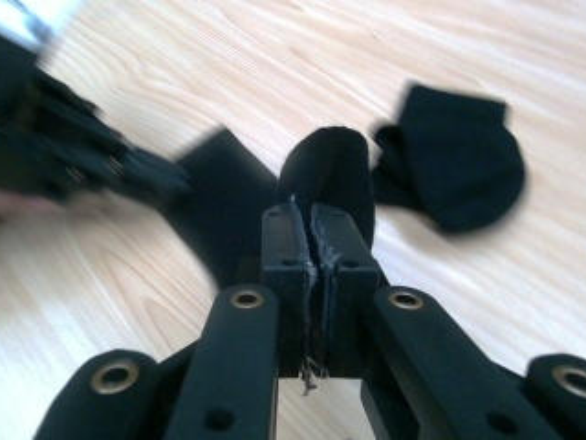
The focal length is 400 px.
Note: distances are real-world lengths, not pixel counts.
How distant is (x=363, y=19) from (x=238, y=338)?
37.8 centimetres

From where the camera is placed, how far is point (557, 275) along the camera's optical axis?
0.227 m

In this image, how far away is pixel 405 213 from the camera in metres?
0.251

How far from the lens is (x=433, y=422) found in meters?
0.052

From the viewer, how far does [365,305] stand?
80 millimetres

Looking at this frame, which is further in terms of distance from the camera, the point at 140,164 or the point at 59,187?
the point at 140,164

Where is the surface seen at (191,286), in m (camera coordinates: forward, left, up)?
(0.222, 0.058, -0.038)

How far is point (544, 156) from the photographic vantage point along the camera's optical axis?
275 millimetres

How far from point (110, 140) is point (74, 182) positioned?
0.037 meters

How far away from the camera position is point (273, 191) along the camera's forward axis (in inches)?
10.12

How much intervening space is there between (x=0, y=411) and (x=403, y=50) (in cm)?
37.2

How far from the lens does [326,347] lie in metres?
0.083

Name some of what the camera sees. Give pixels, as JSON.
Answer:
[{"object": "sock", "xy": [328, 169]}]

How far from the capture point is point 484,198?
9.99 inches

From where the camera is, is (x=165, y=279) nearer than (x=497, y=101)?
Yes

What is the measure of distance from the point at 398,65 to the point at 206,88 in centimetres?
15.8

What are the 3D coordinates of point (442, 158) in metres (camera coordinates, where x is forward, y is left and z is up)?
(0.275, -0.100, 0.041)
